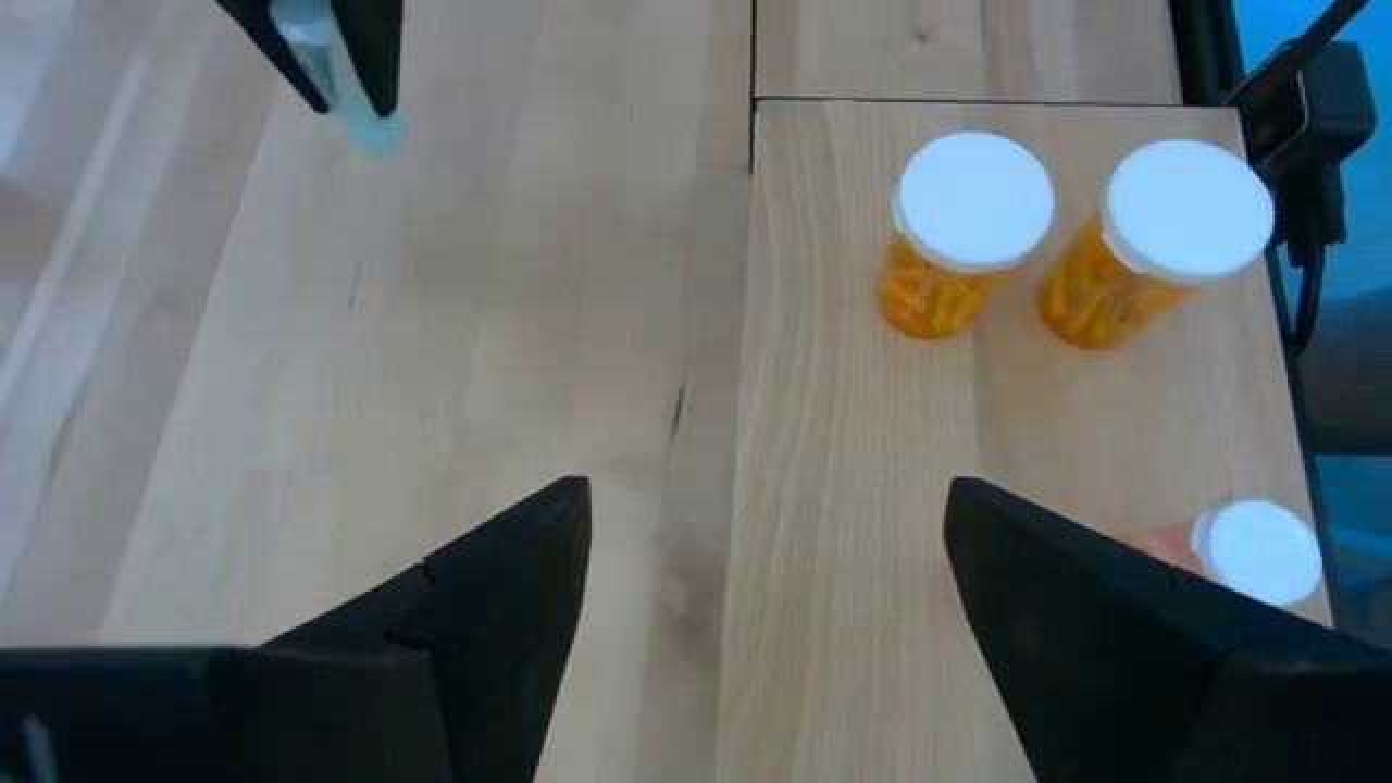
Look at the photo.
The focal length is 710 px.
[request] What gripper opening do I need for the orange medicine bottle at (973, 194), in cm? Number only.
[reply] 4
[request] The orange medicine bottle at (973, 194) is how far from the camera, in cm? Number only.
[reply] 21
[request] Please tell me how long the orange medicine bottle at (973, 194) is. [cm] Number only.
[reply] 7
